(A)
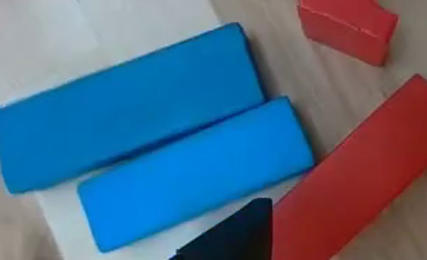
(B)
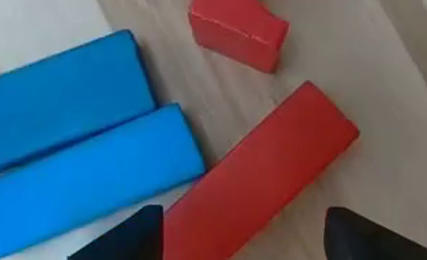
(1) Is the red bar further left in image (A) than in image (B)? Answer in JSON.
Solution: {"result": "no"}
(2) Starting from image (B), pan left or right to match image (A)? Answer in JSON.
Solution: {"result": "left"}
